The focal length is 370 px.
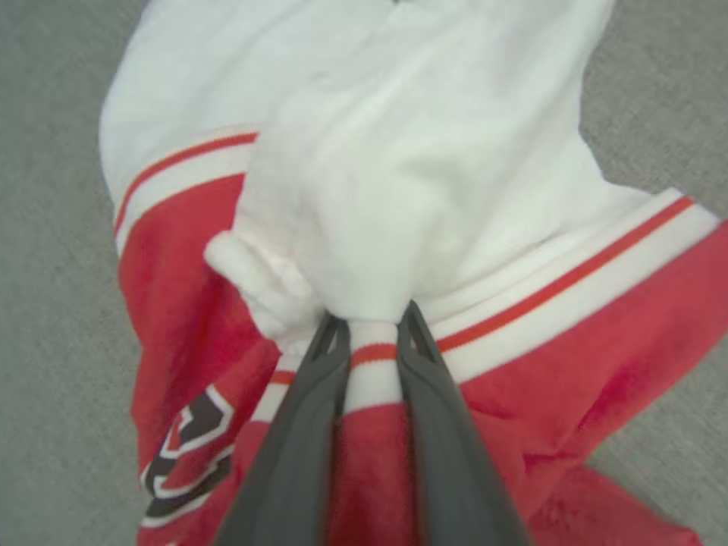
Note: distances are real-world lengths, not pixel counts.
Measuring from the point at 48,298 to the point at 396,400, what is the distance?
14.9cm

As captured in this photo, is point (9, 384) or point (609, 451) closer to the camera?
point (609, 451)

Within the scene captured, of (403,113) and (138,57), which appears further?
(138,57)

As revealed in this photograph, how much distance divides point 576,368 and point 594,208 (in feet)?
0.151

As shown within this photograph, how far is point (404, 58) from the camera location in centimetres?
8.7

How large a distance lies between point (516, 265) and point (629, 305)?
0.030 m

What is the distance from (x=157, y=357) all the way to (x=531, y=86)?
119 mm

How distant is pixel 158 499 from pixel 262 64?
12.9cm

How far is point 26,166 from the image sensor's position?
150 mm

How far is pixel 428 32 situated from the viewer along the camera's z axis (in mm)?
90

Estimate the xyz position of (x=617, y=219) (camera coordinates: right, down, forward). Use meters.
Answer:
(0.072, -0.015, 0.105)

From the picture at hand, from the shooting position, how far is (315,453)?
2.39 inches

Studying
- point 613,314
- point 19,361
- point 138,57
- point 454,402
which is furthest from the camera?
point 19,361

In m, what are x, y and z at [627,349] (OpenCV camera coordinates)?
(0.069, 0.020, 0.097)

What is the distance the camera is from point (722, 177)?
12.3 centimetres

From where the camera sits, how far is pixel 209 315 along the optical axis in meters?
0.105

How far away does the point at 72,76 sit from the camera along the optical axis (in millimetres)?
151

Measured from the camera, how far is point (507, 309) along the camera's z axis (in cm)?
10.1

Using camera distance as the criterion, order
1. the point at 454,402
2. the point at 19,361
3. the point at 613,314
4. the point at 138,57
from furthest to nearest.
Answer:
the point at 19,361
the point at 138,57
the point at 613,314
the point at 454,402

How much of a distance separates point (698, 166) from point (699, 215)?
0.115 ft

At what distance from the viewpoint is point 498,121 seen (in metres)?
0.084

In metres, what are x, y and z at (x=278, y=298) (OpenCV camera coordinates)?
(-0.022, 0.006, 0.094)

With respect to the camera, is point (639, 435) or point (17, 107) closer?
point (639, 435)
